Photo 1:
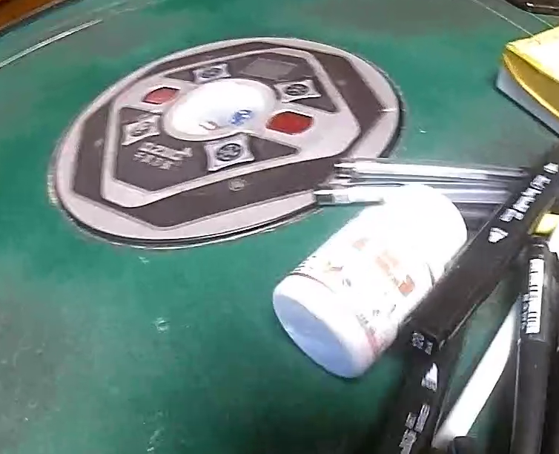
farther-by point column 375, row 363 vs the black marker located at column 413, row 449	34 mm
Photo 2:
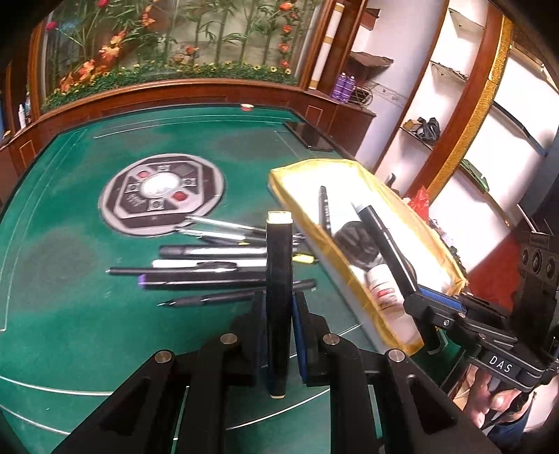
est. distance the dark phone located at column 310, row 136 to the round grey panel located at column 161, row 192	390 mm
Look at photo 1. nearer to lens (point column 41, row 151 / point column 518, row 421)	point column 518, row 421
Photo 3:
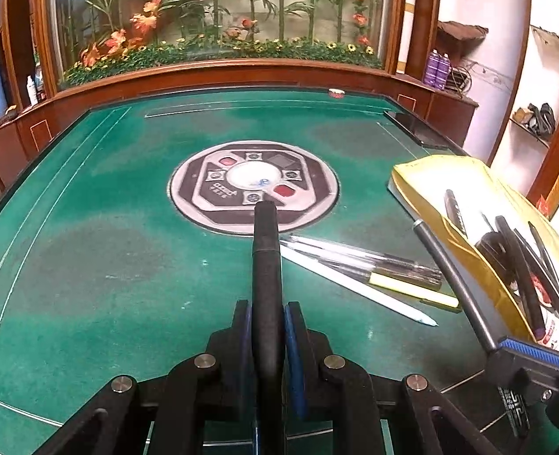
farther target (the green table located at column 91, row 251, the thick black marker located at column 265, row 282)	the green table
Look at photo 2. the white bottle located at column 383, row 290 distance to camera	206 mm
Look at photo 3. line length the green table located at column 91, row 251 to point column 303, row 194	224 mm
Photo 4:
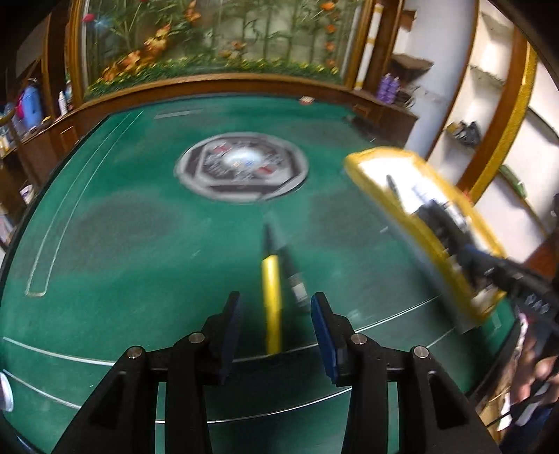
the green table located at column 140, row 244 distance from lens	189 mm
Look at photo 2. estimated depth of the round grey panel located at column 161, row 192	267 mm
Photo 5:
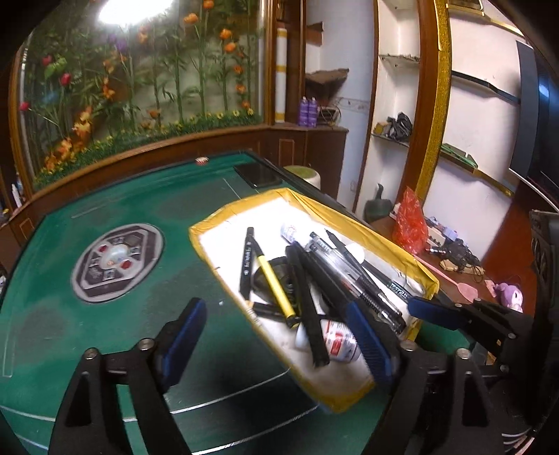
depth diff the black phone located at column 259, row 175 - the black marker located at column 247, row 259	245 mm
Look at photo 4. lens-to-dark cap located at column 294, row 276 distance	192 mm
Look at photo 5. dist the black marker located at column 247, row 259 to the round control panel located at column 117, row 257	230 mm
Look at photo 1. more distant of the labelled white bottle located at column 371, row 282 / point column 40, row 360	point column 40, row 360
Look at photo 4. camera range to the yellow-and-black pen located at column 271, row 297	176 mm
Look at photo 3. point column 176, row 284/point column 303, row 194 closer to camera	point column 176, row 284
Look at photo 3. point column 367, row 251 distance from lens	230 mm
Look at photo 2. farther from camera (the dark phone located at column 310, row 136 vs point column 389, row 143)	point column 389, row 143
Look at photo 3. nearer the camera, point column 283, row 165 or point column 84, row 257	point column 84, row 257
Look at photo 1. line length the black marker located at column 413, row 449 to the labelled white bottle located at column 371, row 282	46 mm
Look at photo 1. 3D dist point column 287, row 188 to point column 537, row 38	185 mm
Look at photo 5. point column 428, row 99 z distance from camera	709 mm
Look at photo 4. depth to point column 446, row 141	912 mm
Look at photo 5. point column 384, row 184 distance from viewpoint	1293 mm
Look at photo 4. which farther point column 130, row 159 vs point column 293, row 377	point column 130, row 159
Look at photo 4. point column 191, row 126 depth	375 mm
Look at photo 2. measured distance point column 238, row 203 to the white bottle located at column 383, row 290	211 mm
